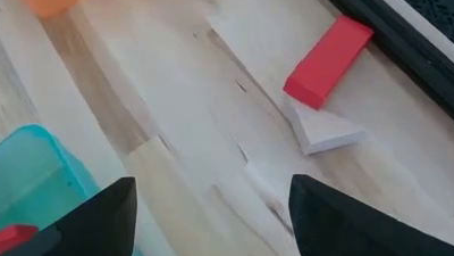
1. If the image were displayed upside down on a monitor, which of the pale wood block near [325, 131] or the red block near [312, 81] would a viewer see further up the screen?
the pale wood block
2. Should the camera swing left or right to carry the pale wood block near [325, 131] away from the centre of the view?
left
